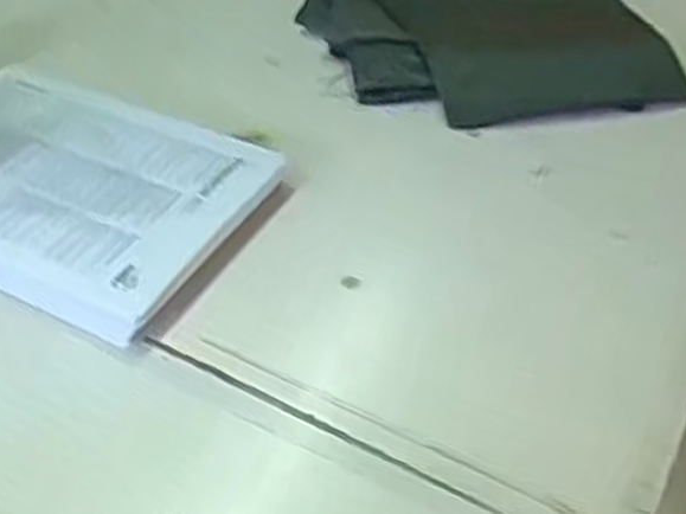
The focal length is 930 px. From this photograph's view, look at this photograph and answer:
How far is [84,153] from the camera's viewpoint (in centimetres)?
76.0

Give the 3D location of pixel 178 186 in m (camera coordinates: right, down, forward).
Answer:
(-0.130, -0.056, 0.727)

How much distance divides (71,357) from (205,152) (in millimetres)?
224

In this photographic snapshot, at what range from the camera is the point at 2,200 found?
692 mm

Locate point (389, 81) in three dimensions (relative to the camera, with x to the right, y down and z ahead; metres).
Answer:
(0.045, -0.173, 0.916)

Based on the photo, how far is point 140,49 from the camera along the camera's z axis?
3.525 feet

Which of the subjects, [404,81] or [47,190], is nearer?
[47,190]

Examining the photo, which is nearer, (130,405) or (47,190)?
(130,405)

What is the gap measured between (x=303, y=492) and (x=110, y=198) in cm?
28.8

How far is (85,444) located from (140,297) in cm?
11.2

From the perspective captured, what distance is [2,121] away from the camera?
30.54 inches

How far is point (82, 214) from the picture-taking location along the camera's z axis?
2.282ft

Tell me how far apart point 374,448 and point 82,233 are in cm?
27.1

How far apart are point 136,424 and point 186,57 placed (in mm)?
551

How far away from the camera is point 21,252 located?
26.07 inches

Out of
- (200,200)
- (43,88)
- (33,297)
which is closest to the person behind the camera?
(33,297)

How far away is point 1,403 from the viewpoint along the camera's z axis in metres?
0.591

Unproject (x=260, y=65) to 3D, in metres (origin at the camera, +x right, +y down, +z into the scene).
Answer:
(-0.086, -0.198, 0.960)

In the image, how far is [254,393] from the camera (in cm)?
60.9

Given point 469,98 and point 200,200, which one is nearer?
point 200,200

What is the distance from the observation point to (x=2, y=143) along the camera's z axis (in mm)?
755

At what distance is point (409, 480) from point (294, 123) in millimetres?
498

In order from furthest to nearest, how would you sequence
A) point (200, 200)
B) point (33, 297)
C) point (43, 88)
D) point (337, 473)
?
point (43, 88) > point (200, 200) > point (33, 297) > point (337, 473)
